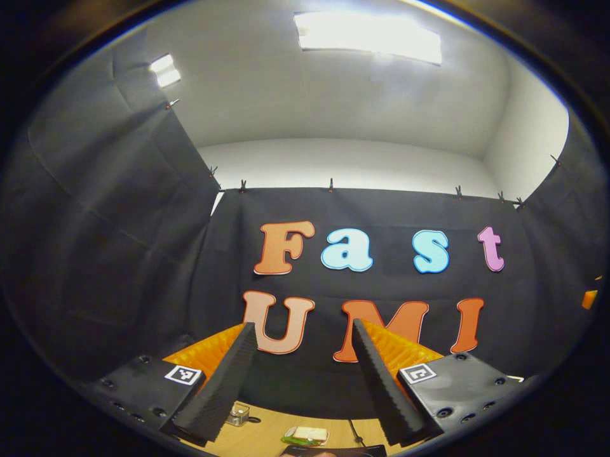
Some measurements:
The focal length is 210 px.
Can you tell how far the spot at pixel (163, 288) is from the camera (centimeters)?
About 58.7 cm
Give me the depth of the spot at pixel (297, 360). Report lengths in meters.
About 0.582 m
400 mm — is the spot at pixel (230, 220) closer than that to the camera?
No
